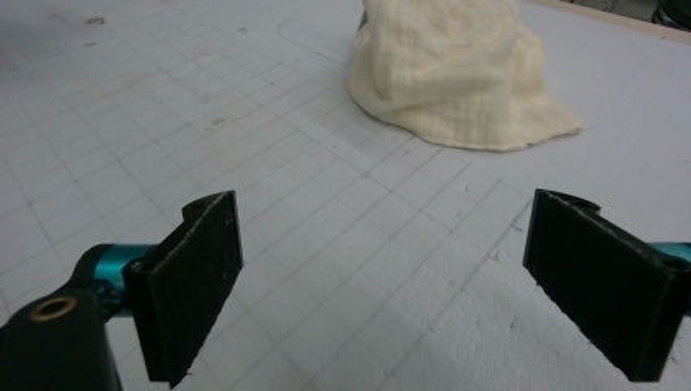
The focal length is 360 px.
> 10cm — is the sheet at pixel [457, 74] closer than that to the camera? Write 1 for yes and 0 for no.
0
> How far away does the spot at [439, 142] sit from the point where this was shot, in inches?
Around 8.7in.
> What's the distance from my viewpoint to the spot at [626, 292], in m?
Roughly 0.068m.
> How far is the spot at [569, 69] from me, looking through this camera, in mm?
Close to 277mm.
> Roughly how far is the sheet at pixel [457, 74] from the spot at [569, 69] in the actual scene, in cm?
I'd say 13.6cm.
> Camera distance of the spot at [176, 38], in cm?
The camera is 32.5cm from the spot at [176, 38].
